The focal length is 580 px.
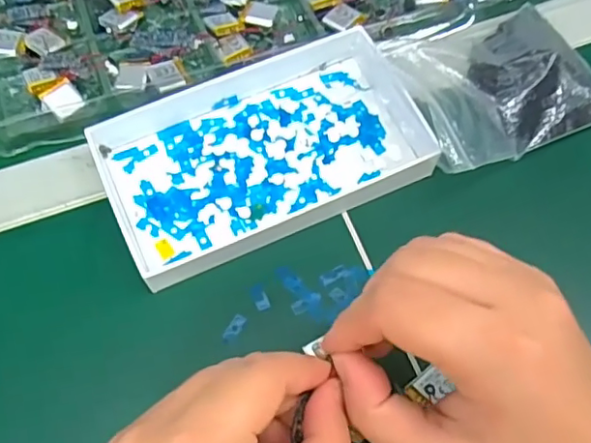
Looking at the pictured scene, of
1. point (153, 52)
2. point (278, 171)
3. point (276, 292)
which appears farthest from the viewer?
point (153, 52)

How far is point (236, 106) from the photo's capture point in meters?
0.36

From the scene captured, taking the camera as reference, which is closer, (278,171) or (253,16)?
(278,171)

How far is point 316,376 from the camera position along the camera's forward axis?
0.21 m

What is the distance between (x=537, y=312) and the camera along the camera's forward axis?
0.597 ft

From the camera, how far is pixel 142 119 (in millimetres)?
341

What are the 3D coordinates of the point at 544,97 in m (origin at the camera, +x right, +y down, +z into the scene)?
(0.142, -0.071, 0.342)

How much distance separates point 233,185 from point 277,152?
0.03 metres

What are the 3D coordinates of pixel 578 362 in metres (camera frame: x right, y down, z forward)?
(0.088, 0.044, 0.183)

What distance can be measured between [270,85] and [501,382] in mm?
243

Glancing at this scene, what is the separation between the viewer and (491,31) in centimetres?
37.9

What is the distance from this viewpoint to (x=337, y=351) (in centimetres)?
20.8

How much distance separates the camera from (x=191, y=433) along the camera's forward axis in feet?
0.54

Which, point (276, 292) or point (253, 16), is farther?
point (253, 16)

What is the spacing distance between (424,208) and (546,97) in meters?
0.09

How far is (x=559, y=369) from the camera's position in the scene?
0.18m

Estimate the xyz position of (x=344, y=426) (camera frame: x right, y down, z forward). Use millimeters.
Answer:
(17, 73, 202)

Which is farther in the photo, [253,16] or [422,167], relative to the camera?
[253,16]

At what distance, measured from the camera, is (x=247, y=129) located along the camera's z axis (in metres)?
0.35

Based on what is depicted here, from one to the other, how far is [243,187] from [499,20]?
197 mm

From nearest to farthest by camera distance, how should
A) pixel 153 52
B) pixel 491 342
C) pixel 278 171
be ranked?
pixel 491 342, pixel 278 171, pixel 153 52

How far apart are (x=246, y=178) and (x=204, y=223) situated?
0.04 metres

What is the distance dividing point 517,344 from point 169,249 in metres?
0.20
